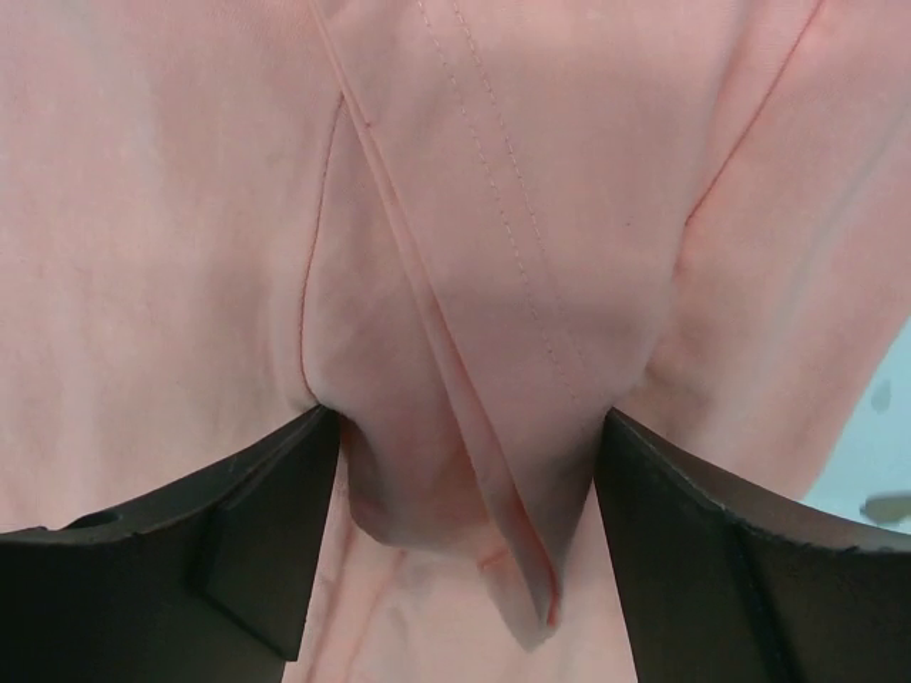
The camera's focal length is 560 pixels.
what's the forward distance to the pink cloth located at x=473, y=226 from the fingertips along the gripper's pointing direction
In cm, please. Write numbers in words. Two centimetres.
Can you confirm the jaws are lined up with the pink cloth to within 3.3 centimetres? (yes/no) No.
